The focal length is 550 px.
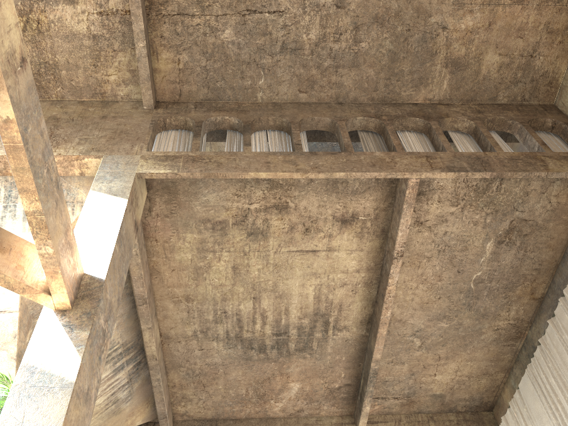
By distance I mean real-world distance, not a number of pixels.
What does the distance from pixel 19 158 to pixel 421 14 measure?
7.88 metres

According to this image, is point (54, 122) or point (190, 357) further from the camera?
point (190, 357)

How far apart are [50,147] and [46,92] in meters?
5.76

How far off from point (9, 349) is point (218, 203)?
162 inches

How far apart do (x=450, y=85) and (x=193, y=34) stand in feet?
16.5

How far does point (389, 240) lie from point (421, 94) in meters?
3.12

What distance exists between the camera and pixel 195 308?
1118cm

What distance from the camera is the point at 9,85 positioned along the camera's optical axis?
4822 millimetres

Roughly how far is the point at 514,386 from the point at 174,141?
9.49m

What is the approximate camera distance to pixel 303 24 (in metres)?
10.4

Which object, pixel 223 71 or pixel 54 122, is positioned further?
pixel 223 71

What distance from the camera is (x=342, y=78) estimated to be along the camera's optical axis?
36.2 feet

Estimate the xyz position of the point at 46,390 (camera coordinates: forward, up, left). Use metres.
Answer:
(5.21, -1.72, 2.31)

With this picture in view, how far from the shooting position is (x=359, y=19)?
34.3 ft

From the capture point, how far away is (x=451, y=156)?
9.53m

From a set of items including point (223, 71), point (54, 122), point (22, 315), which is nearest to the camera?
point (22, 315)

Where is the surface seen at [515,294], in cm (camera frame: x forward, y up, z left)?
(1149, -171, -486)

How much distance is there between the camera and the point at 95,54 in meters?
10.5

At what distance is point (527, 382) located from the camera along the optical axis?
1177cm

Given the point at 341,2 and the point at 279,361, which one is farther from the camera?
the point at 279,361

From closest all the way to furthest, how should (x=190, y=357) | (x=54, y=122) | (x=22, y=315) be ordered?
(x=22, y=315)
(x=54, y=122)
(x=190, y=357)

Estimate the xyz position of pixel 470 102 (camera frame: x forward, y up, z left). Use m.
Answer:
(11.46, 2.20, -3.75)

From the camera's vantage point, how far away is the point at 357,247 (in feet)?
34.6
